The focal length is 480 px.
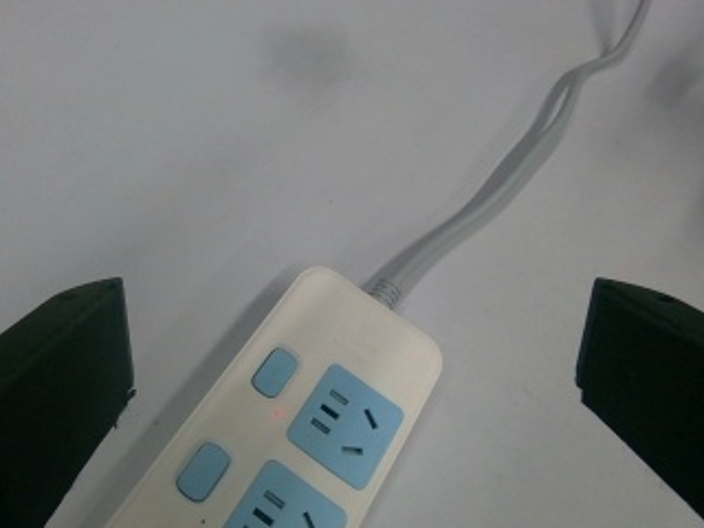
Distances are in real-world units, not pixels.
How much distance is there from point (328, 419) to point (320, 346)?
2.8 centimetres

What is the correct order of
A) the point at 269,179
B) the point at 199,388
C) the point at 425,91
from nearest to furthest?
the point at 199,388
the point at 269,179
the point at 425,91

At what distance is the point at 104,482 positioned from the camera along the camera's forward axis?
0.176 m

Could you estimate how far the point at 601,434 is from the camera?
0.776 ft

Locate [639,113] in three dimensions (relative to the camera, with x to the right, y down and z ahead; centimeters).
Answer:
(19.4, -10.2, 34.0)

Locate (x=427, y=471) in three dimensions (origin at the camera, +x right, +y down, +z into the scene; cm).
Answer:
(3.2, 9.0, 20.9)

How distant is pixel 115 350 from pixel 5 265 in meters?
0.164

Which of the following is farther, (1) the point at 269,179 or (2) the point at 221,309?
(1) the point at 269,179

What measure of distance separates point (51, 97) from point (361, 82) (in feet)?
0.567

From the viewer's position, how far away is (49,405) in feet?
0.205

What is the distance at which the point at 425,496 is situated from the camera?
204 mm

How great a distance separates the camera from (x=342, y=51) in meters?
0.297

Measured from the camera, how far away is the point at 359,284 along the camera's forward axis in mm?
237

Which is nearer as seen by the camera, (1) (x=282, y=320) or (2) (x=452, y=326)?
(1) (x=282, y=320)

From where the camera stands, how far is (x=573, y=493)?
221 millimetres

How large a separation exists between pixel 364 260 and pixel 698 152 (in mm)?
254

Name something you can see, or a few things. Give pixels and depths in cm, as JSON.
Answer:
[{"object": "strip", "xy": [317, 430], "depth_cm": 17.6}]

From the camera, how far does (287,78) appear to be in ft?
0.912
